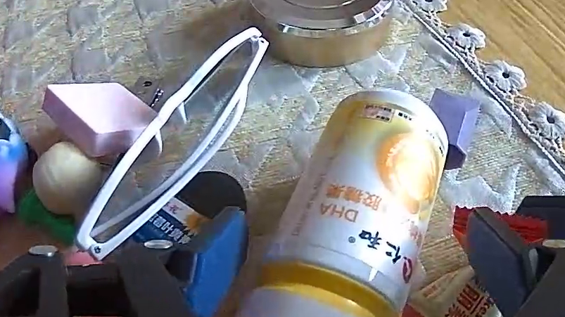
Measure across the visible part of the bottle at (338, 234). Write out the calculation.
Physical size ≈ 4.3 cm
Endpoints: (284, 211), (418, 268)
Size in the image = √((418 − 284)² + (268 − 211)²) = 146 px
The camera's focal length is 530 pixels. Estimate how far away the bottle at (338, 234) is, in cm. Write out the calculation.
Distance = focal length × physical size / size in the image = 530 × 4.3 / 146 = 15.6 cm
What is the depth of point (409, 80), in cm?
25.3
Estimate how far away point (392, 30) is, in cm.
28.1
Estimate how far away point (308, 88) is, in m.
0.245
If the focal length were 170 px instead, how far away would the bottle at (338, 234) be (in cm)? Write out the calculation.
Distance = focal length × physical size / size in the image = 170 × 4.3 / 146 = 5.0 cm
